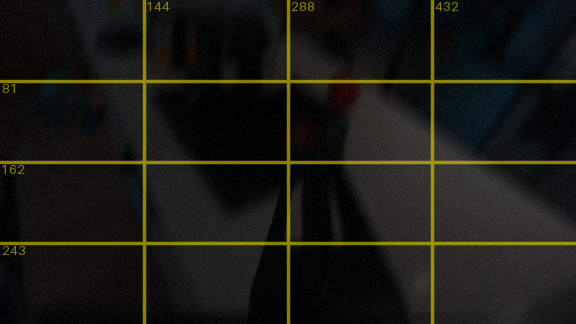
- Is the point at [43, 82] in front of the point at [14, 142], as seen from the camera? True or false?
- False
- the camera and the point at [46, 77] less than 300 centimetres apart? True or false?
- True
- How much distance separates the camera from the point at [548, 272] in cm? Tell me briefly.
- The point at [548, 272] is at a depth of 38.5 centimetres.
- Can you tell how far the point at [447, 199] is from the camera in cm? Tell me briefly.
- Seen from the camera, the point at [447, 199] lies at a depth of 47.8 centimetres.
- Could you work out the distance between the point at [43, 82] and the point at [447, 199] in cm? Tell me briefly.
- Taking depth into account, the point at [43, 82] and the point at [447, 199] are 255.3 centimetres apart.
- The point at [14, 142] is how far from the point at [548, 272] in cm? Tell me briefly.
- Taking depth into account, the point at [548, 272] and the point at [14, 142] are 222.9 centimetres apart.
